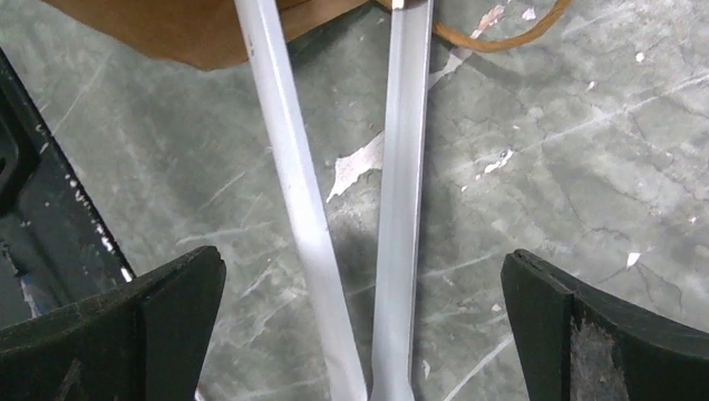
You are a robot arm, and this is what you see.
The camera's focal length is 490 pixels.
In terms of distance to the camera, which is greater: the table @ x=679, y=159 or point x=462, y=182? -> Point x=462, y=182
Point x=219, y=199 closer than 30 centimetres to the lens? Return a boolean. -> True
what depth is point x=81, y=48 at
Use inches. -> 10.1 inches
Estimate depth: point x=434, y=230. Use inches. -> 6.4 inches
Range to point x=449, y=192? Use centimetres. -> 16.1 centimetres
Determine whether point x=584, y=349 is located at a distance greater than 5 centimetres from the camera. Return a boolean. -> True
